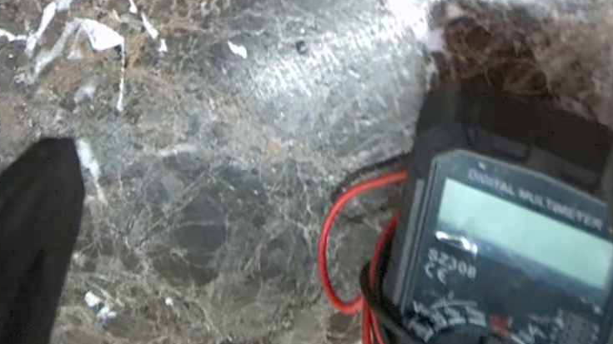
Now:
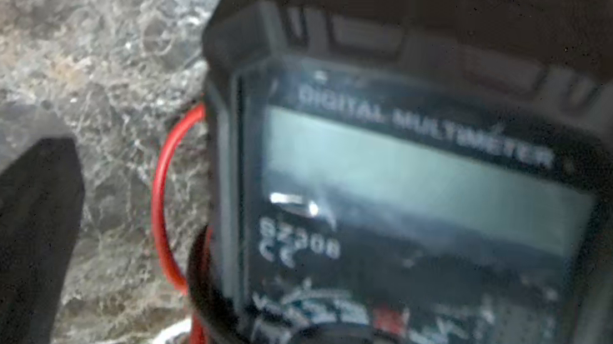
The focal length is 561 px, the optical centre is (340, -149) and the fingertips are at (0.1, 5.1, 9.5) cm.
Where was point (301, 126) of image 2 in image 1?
[465, 193]
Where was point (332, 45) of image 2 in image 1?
[491, 149]
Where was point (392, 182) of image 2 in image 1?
[513, 233]
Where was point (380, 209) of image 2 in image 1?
[504, 248]
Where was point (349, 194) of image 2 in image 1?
[487, 237]
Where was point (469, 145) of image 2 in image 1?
[558, 213]
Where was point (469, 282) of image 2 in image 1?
[550, 299]
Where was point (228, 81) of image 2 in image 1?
[430, 162]
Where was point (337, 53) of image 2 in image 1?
[494, 154]
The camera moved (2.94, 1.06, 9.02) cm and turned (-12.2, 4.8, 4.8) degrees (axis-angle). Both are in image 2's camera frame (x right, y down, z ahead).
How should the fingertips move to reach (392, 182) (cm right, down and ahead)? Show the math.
Match in image 1: (513, 233)
Lens distortion: small, but non-square pixels can throw off triangulation
Depth ≈ 7.9 cm
Right of the camera ≈ 0.7 cm
Down from the camera ≈ 4.4 cm
Offset = (right, down, depth) − fingertips = (0.7, 4.4, 7.9) − (0.1, 5.1, 9.5) = (0.6, -0.7, -1.6) cm
Would closing now pinch that exact spot? maybe
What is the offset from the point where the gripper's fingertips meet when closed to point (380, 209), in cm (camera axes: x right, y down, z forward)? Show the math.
Match in image 1: (504, 248)
Lens distortion: small, but non-square pixels can throw off triangulation
Depth ≈ 8.1 cm
Right of the camera ≈ 0.6 cm
Down from the camera ≈ 4.8 cm
Offset = (right, down, depth) − fingertips = (0.6, 4.8, 8.1) − (0.1, 5.1, 9.5) = (0.5, -0.3, -1.4) cm
Would closing now pinch that exact spot? yes
